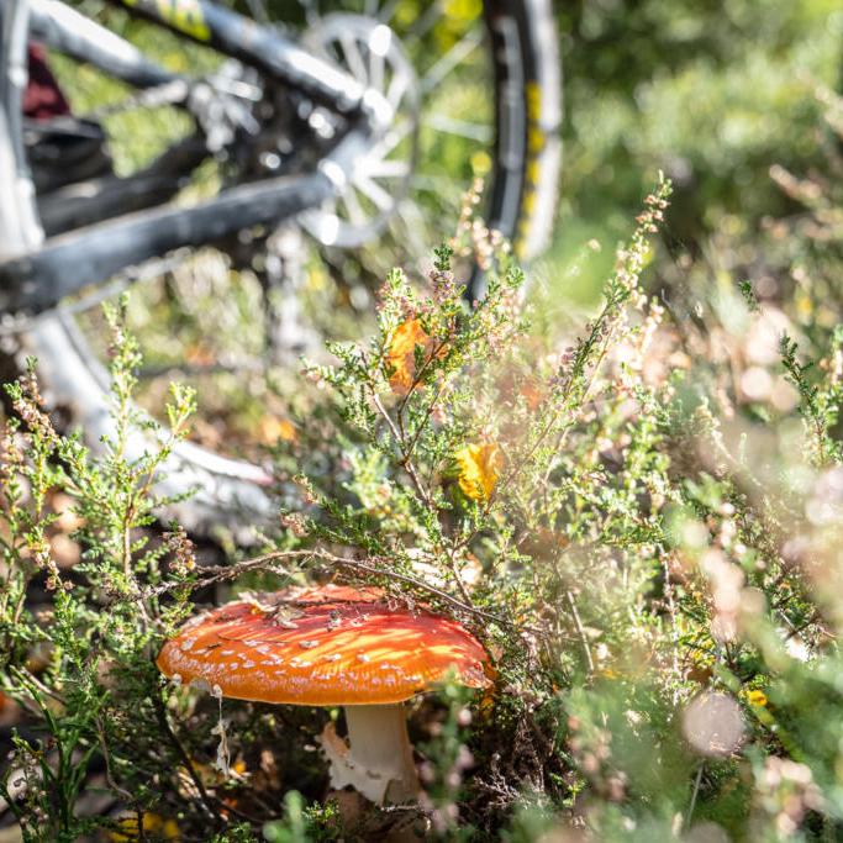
The fly agaric mushroom, length end to end (metres)?
Answer: About 0.13 m.
The white mushroom stem — depth (metres)?
Answer: It's 0.69 m away.
Quick one: depth of the fly agaric mushroom (metres)?
Answer: Depth: 0.59 m.
